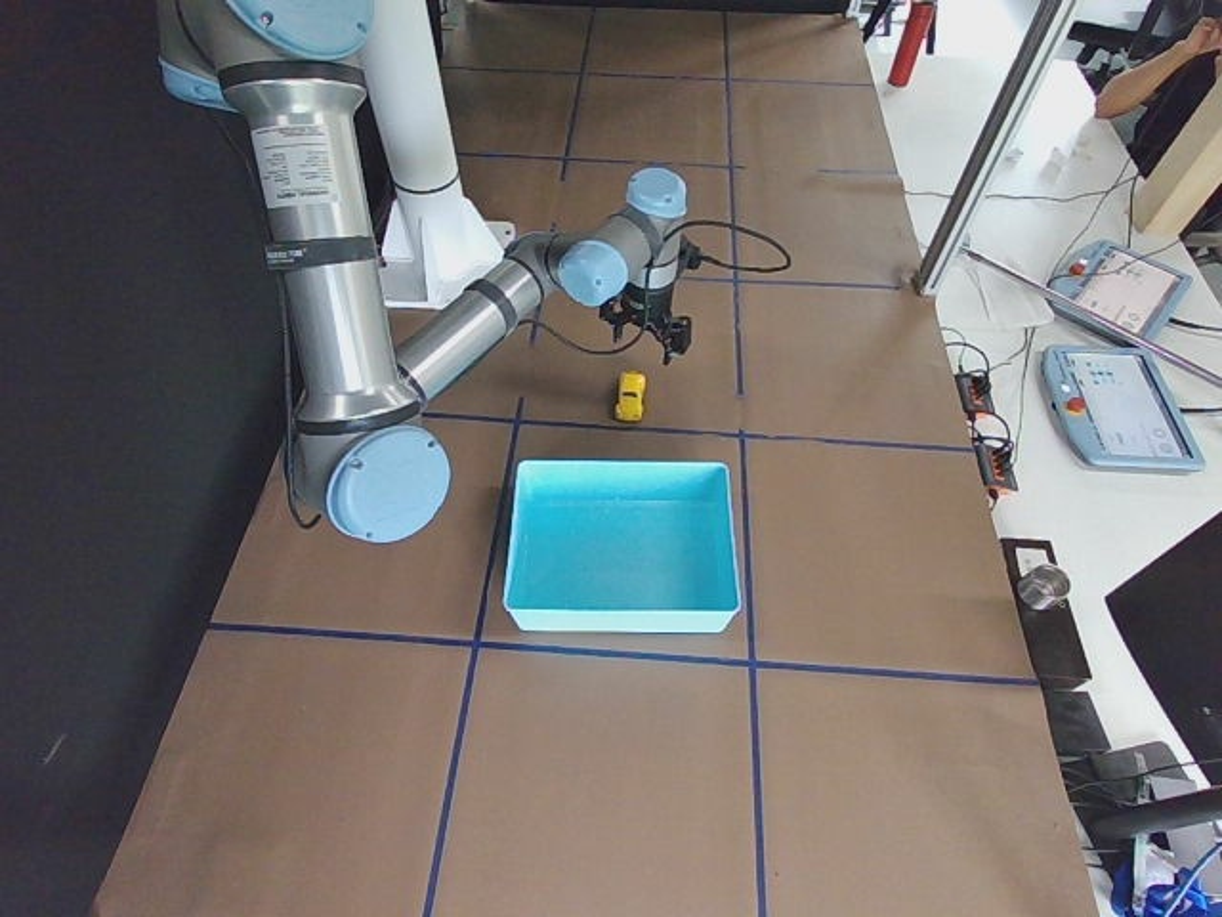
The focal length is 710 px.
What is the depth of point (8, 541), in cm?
77.2
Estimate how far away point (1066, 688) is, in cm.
106.7
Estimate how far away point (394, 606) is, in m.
1.06
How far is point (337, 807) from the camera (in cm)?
90.4
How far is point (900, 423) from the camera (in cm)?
126.0
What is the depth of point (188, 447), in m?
1.10
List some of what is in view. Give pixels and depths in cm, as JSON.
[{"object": "silver metal cylinder", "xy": [1047, 585], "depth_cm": 109.0}, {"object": "grey aluminium frame post", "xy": [1043, 31], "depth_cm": 102.8}, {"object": "red fire extinguisher", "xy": [917, 29], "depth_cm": 195.6}, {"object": "black monitor", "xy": [1169, 612], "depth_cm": 90.6}]
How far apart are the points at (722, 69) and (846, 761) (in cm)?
178.6
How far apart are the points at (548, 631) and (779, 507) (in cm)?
42.4
